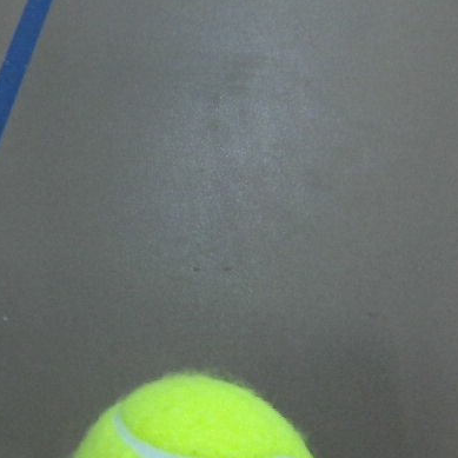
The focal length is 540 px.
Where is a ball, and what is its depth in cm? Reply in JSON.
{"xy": [191, 439], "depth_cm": 13.2}
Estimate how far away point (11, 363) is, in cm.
18.8
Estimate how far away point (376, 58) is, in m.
0.239
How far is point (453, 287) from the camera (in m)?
0.207
